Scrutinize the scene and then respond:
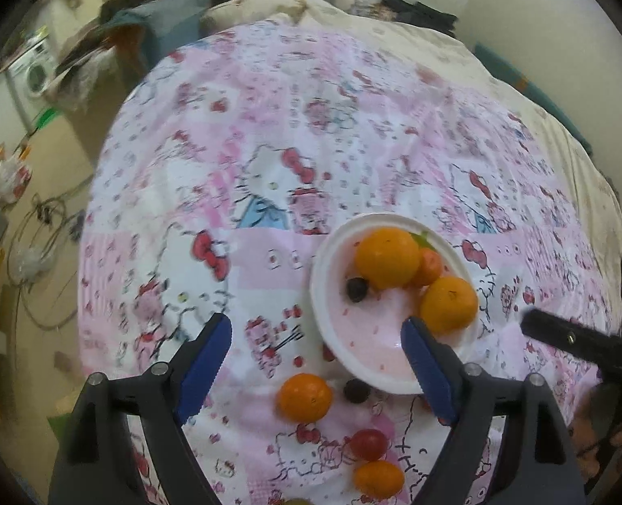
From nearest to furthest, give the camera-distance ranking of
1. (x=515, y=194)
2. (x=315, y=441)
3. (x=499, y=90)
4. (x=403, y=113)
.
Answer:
(x=315, y=441) → (x=515, y=194) → (x=403, y=113) → (x=499, y=90)

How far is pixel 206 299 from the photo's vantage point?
0.191 meters

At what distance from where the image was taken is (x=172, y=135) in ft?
0.851

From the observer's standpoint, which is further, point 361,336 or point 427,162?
point 427,162

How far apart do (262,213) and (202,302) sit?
10.9 centimetres

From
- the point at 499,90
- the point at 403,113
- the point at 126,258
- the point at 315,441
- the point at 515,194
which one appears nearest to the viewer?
the point at 315,441

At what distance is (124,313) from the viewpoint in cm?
18.2

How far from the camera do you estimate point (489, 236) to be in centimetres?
30.5

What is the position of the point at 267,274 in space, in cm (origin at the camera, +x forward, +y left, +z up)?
(22.5, 3.9, -2.0)

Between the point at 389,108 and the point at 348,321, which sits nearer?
the point at 348,321

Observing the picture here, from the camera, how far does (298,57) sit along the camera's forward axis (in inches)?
15.87

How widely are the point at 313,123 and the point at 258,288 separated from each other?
0.272 m

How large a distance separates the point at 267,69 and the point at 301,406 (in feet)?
1.667

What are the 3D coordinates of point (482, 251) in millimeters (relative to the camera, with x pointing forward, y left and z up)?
(289, -237, 1)

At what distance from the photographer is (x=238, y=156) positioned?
282 millimetres

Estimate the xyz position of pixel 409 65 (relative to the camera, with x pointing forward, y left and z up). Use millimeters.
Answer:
(583, -308, 595)

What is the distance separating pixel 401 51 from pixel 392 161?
0.747m

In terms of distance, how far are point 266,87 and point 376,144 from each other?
0.678 feet

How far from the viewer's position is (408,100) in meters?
0.408

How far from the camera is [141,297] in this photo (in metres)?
0.183

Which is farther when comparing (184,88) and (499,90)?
(499,90)

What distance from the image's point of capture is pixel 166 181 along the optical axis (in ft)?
0.755

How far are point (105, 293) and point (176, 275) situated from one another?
0.112 meters
